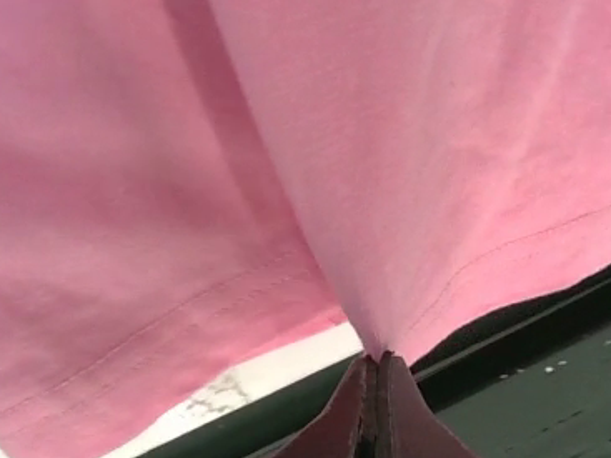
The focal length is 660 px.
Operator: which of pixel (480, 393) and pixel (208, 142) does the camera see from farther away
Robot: Pixel (480, 393)
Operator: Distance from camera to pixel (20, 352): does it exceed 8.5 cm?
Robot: Yes
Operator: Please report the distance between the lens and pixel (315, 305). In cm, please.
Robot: 18.3 cm
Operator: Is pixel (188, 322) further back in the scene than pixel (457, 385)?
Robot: No
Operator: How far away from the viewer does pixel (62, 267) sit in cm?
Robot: 15.7 cm
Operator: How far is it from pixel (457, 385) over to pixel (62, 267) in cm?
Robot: 13.4 cm
